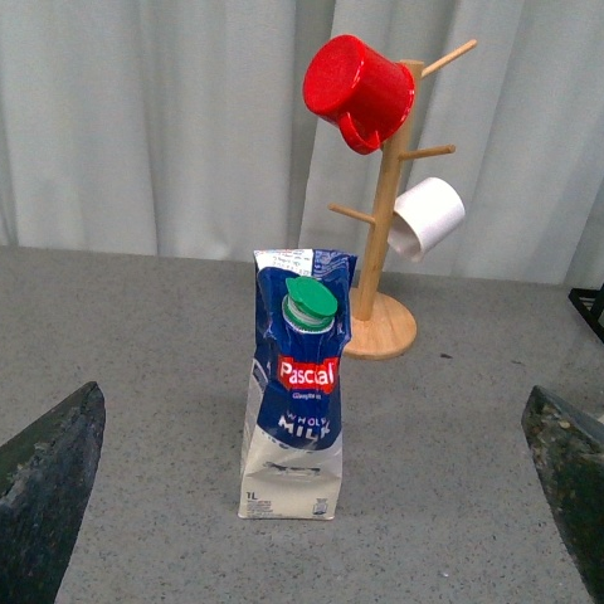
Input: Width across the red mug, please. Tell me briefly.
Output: Close to 3.6 in.
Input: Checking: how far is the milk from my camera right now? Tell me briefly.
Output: Roughly 11.3 in.
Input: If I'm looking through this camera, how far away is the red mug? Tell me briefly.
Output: Approximately 15.4 in.
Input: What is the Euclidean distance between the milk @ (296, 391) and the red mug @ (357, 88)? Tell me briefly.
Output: Best guess: 9.8 in.
